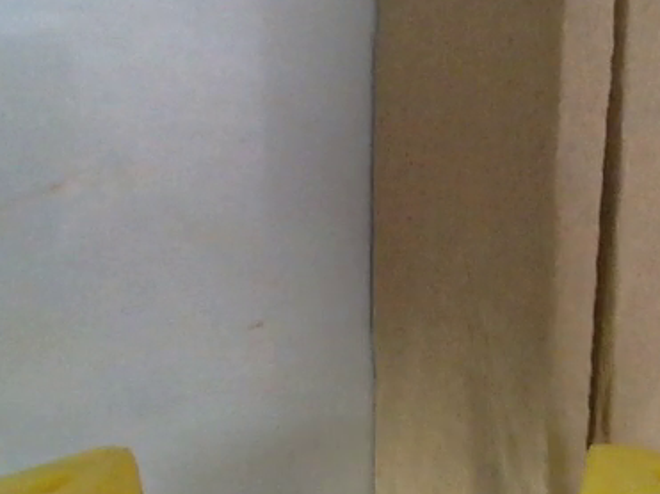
Estimate how far from the lens point (191, 274) is. (in mm)
121 mm

Looking at this photo, what's the depth of point (424, 127)? (in mm)
116 mm

the camera and point (287, 98) less than 300 mm apart? Write 1 for yes and 0 for no.
1

If you measured from the camera, would point (570, 208) or point (434, 409) be closer?
point (570, 208)

Is point (241, 350) more distant from the camera than 79 mm? Write 1 for yes and 0 for no.
1

